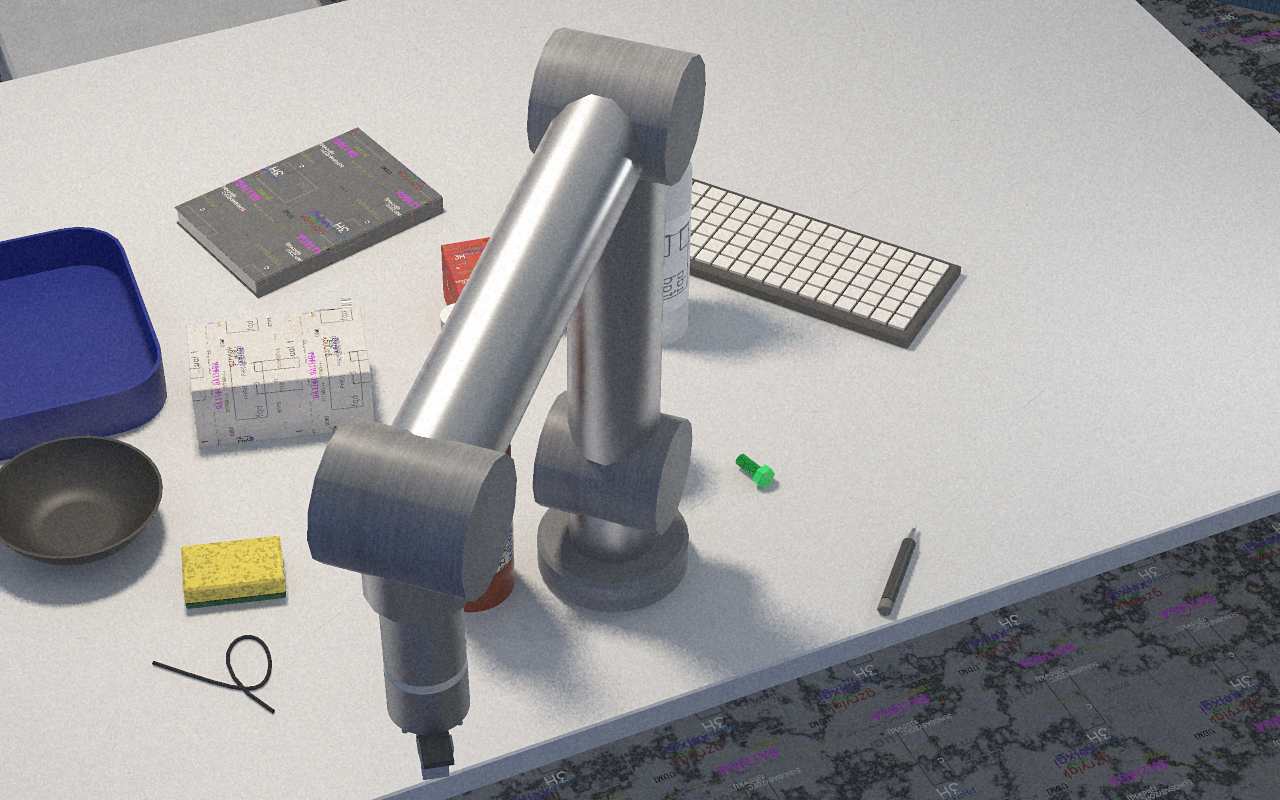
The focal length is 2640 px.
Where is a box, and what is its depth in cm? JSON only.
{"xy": [278, 376], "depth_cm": 238.8}
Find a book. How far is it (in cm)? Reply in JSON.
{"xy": [308, 211], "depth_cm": 265.1}
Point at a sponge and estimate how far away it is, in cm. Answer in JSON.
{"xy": [233, 572], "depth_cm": 226.6}
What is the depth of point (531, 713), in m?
2.181
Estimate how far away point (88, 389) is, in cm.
247.3
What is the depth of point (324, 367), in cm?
239.8
